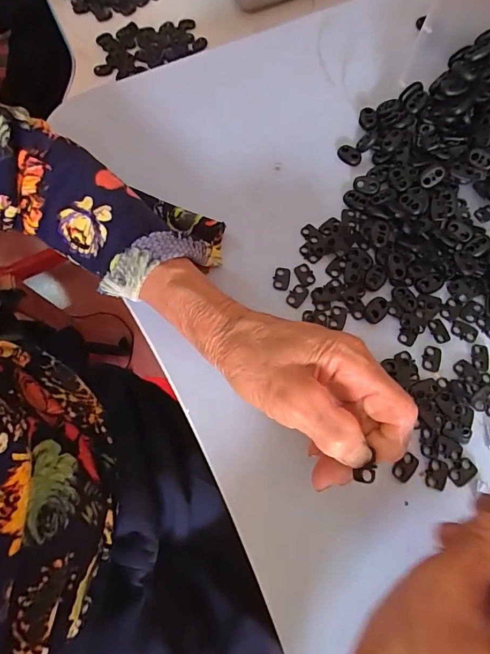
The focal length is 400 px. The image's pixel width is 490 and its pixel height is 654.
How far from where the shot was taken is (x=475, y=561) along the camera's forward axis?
17.2cm

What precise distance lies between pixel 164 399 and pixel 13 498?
0.191m

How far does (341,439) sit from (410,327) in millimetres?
125

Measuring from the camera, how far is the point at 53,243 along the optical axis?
29.3cm

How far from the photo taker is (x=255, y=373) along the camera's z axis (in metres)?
0.211

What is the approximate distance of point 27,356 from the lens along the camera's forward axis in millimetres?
376

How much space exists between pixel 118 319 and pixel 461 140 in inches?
37.41

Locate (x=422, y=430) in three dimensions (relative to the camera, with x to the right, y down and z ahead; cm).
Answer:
(11.7, 6.7, 26.1)

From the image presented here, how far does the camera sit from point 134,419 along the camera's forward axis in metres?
0.415

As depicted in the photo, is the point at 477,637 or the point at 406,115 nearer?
the point at 477,637

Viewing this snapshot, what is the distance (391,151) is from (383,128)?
22 mm

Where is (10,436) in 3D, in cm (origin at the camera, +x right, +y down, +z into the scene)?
(-14.8, 6.8, 27.7)

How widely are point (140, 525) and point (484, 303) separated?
339 millimetres

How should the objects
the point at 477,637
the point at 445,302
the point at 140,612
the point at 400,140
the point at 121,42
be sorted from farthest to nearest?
the point at 121,42, the point at 140,612, the point at 400,140, the point at 445,302, the point at 477,637

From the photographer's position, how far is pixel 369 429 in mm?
222

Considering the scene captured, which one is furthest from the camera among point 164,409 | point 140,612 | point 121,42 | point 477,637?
point 121,42

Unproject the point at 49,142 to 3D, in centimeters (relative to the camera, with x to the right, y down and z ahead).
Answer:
(-13.3, -12.7, 27.7)

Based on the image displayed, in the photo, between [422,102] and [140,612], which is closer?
[422,102]

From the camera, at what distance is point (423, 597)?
0.559 ft

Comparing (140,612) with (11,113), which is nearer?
(11,113)

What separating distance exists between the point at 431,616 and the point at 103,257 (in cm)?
25.5

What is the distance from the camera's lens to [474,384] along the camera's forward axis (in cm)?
26.7

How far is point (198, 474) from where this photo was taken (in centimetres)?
42.3
